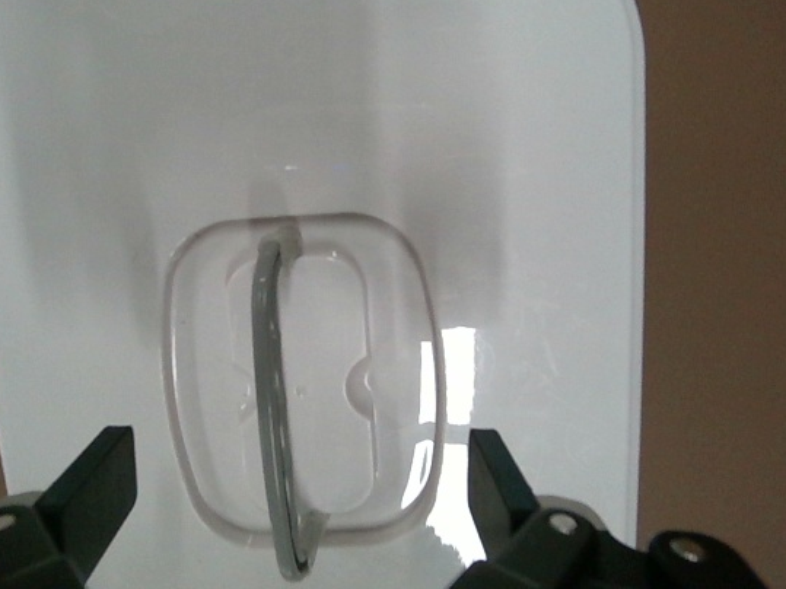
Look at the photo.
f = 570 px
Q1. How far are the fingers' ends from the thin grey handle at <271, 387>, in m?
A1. 0.031 m

